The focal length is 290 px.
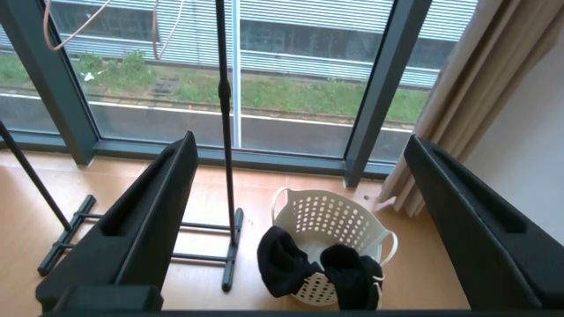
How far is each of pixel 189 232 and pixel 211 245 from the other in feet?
0.38

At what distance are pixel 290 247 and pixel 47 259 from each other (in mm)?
972

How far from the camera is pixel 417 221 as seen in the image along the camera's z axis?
1.41 meters

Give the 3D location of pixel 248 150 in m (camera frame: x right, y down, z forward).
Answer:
(-0.181, -0.044, 1.606)

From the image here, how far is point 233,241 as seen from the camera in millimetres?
1223

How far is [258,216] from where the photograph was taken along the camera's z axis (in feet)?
4.42

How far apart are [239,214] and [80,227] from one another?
0.69 meters

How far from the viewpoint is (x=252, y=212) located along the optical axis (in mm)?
1357

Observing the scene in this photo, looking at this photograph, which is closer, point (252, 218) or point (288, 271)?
point (288, 271)

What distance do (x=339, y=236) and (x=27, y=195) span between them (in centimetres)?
147.0

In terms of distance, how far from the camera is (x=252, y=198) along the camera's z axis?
1.41 m

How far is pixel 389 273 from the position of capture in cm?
125.0

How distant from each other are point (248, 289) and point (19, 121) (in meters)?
1.49

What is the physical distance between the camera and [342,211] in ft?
3.82

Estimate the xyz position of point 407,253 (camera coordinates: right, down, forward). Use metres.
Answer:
(0.585, 0.439, 1.310)

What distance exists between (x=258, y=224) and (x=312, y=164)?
1.513ft

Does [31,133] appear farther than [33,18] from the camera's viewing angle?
Yes

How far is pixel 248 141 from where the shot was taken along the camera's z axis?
1.57 m

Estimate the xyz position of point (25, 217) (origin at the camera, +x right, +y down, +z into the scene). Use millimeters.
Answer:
(-1142, 269, 1263)

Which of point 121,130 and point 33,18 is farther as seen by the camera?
point 121,130

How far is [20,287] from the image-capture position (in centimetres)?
105.7
